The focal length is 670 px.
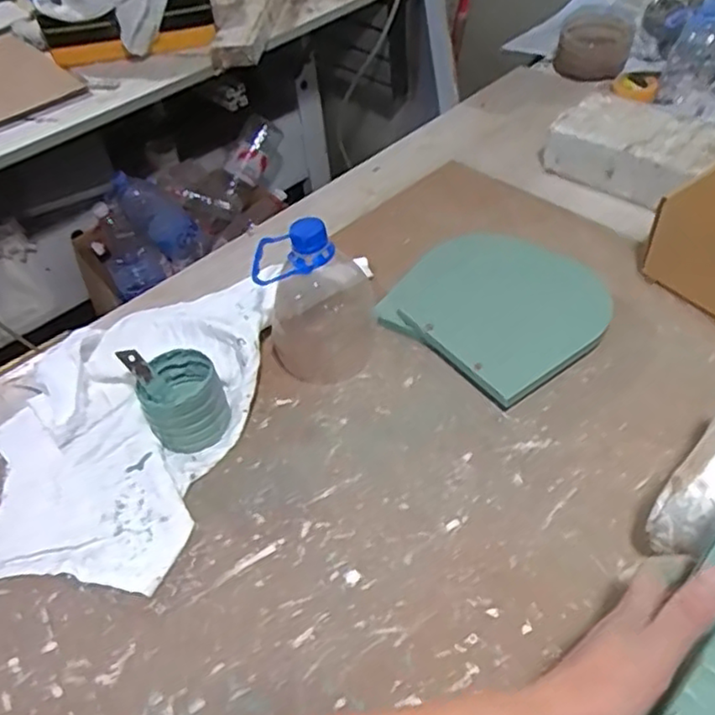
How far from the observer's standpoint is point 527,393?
22.61 inches

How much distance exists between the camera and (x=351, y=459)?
0.553 m

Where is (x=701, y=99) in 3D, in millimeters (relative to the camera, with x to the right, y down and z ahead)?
(459, -345, 892)

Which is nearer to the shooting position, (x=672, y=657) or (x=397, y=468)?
(x=672, y=657)

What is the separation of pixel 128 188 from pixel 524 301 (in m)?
1.143

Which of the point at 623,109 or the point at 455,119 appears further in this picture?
the point at 455,119

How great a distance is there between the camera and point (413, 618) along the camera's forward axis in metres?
0.456

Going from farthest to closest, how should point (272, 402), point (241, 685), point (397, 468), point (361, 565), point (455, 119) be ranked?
1. point (455, 119)
2. point (272, 402)
3. point (397, 468)
4. point (361, 565)
5. point (241, 685)

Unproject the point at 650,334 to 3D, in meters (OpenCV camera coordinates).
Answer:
(0.267, -0.021, 0.607)

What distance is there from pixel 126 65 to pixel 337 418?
1.083 m

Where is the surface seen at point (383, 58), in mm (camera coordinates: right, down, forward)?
(60, -677, 1510)

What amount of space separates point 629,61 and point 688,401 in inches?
25.37

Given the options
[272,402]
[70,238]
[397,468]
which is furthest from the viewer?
[70,238]

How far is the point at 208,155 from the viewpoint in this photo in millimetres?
1696

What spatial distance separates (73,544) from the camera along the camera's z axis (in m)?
0.515

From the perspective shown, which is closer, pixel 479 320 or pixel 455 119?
pixel 479 320

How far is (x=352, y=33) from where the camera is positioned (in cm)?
158.0

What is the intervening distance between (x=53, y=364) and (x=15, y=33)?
1.222m

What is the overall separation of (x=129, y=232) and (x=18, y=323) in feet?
1.159

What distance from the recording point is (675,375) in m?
0.572

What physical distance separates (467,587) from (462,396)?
17.2 cm

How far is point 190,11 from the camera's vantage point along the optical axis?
1246 mm

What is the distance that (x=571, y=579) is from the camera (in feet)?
1.523
